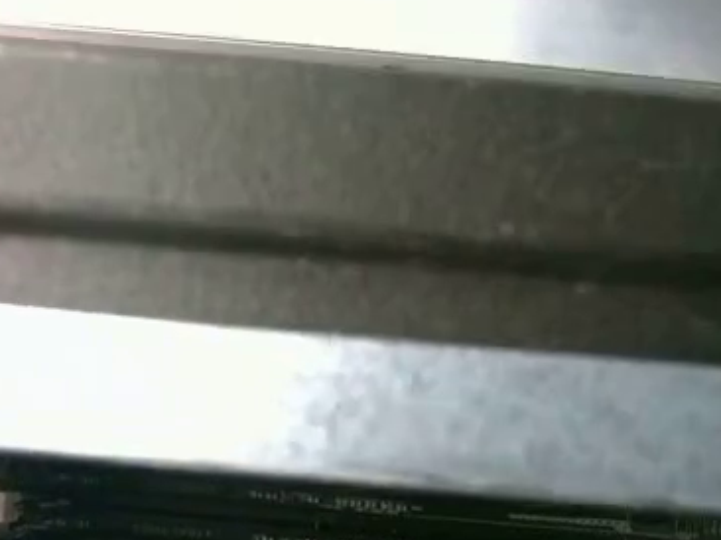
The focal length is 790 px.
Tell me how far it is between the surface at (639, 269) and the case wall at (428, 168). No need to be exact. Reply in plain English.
That's roughly 10 millimetres.
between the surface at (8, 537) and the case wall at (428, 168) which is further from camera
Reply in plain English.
Farther: the surface at (8, 537)
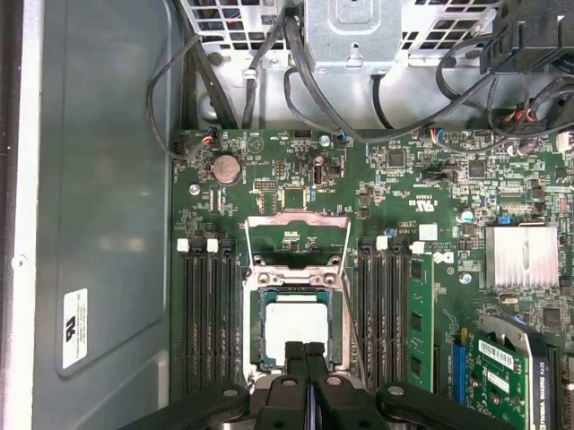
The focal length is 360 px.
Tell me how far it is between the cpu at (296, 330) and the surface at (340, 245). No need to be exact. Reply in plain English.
That's roughly 67 millimetres.
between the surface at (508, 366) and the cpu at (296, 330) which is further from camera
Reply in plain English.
Farther: the cpu at (296, 330)
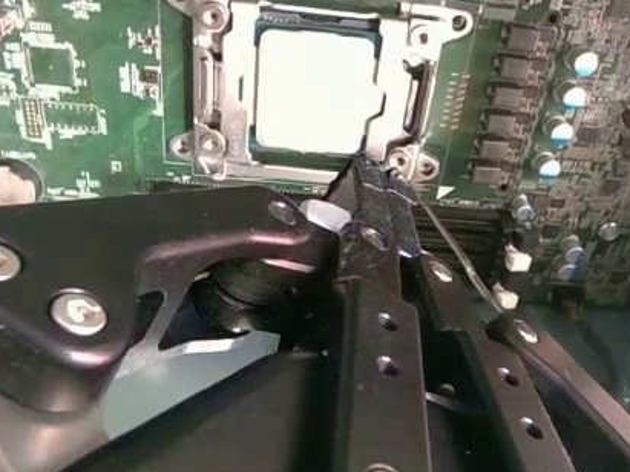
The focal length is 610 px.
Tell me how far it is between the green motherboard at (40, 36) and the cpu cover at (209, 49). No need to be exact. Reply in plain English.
That's roughly 58 millimetres.
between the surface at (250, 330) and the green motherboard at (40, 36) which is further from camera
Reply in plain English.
Farther: the green motherboard at (40, 36)
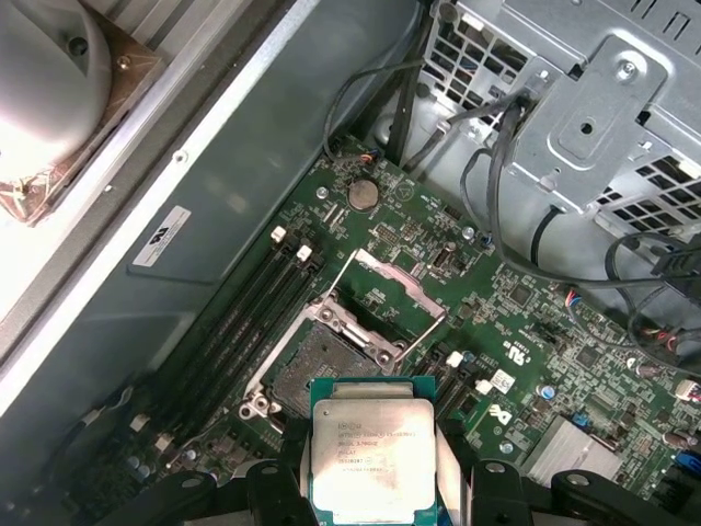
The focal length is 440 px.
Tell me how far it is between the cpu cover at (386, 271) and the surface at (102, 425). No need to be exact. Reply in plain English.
That's roughly 201 millimetres.
